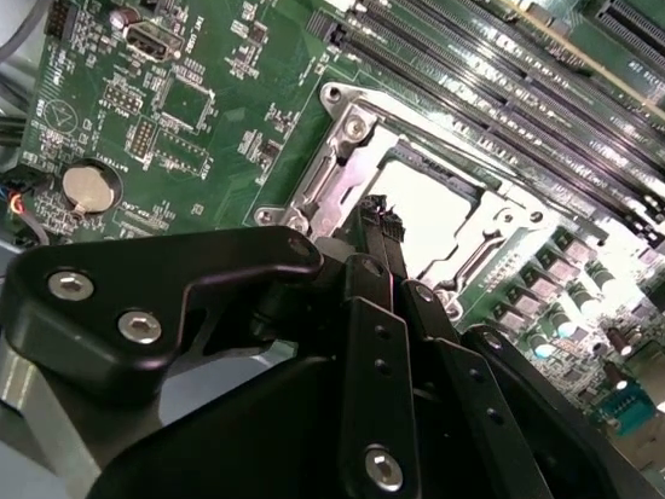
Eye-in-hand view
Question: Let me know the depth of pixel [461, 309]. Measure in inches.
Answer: 8.5 in

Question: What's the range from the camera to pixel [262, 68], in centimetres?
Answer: 16.9 cm

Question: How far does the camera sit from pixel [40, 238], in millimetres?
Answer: 190 mm

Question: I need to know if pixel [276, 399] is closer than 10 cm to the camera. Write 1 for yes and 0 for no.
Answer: 1

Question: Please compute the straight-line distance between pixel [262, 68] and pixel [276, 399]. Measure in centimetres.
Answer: 12.9 cm

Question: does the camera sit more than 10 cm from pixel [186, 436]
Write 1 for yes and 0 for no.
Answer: 0

